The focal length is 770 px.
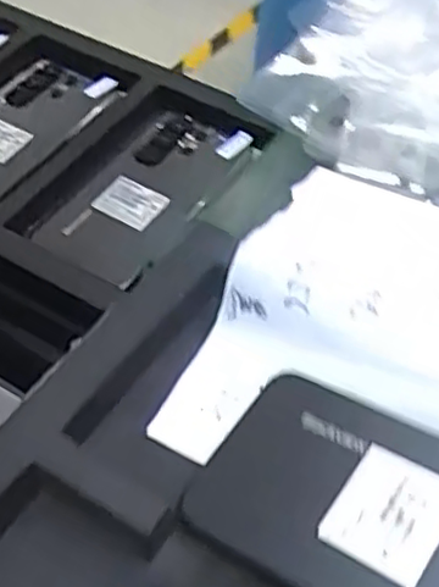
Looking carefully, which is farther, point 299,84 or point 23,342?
point 23,342

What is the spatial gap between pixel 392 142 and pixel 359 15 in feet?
0.352

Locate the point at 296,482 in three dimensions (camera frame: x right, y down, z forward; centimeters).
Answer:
(2.8, 6.8, 27.8)

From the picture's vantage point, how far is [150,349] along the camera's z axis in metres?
0.324

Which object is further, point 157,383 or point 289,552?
point 157,383

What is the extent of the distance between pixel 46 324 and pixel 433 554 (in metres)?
0.311

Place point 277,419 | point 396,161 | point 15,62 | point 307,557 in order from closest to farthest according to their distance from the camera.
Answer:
point 307,557 < point 277,419 < point 396,161 < point 15,62

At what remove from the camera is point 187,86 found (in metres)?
0.595

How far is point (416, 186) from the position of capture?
40.6cm

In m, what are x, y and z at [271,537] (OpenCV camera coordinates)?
(0.018, 0.084, 0.264)

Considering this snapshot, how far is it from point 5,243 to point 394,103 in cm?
25.0

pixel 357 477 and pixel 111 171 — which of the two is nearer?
pixel 357 477

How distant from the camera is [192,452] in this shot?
0.298m

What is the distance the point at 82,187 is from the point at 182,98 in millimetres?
115

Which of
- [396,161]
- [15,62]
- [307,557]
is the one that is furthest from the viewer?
[15,62]

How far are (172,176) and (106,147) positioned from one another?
0.187ft

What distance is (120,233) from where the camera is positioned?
51.1 centimetres

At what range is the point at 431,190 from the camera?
0.412m

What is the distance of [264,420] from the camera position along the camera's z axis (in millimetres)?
299

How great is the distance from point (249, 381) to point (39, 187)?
0.922 ft

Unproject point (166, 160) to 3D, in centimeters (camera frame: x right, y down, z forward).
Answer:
(-3.8, -9.5, 55.5)

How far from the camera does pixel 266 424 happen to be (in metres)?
0.297

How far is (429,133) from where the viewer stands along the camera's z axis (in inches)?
17.39
